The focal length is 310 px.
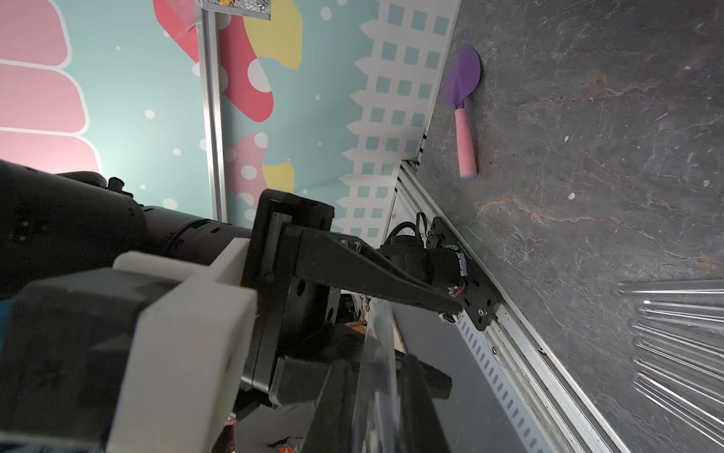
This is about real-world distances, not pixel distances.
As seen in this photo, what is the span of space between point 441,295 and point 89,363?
12.1 centimetres

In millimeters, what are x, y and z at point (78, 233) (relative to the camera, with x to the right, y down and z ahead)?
(-121, 2, 135)

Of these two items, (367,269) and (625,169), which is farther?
(625,169)

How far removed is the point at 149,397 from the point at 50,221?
0.108 m

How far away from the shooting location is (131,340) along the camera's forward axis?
2.59 inches

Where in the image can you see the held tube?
[381,339]

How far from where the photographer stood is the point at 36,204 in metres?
0.126

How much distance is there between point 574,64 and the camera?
31.5 cm

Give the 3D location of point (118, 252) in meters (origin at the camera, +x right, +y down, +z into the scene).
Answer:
(-0.114, 0.011, 0.147)

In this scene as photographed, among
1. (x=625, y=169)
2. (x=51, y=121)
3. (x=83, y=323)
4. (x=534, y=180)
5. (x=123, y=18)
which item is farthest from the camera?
(x=51, y=121)

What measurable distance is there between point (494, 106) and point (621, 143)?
0.623ft

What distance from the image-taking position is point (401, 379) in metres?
0.080

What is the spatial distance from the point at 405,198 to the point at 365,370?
2.091 ft

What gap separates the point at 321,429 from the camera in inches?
2.83

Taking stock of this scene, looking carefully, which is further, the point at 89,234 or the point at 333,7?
the point at 333,7

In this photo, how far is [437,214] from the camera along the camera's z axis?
582mm

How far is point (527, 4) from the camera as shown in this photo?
371 mm

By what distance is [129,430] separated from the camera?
0.214ft
